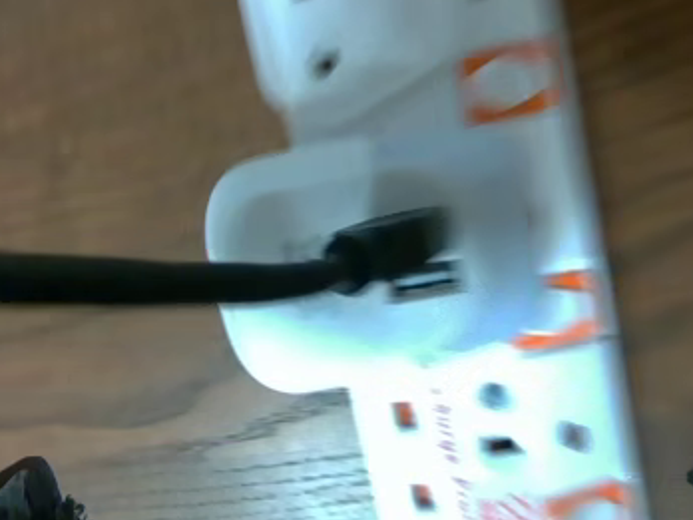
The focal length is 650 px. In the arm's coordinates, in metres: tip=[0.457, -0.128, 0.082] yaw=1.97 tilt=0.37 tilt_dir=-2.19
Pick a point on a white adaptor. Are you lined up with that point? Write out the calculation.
White adaptor: pixel (401, 8)
Where the gripper would land: (417, 364)
Gap right in the image ≈ -0.004 m
Gap up in the image ≈ 0.083 m
Image right, in the arm's axes = (cos(yaw), sin(yaw)) = (cos(1.97), sin(1.97)) = (-0.389, 0.921)
Image up, in the arm's axes = (-sin(yaw), cos(yaw)) = (-0.921, -0.389)
Move = gap right * image right + gap up * image up = -0.004 * (-0.389, 0.921) + 0.083 * (-0.921, -0.389) = (-0.075, -0.036) m
Target = tip + move = (0.457, -0.128) + (-0.075, -0.036) = (0.382, -0.164) m
Distance to move = sqrt((-0.075)^2 + (-0.036)^2) = 0.083 m
Lined up (within 0.02 m)? 0.083 >= 0.02, so no
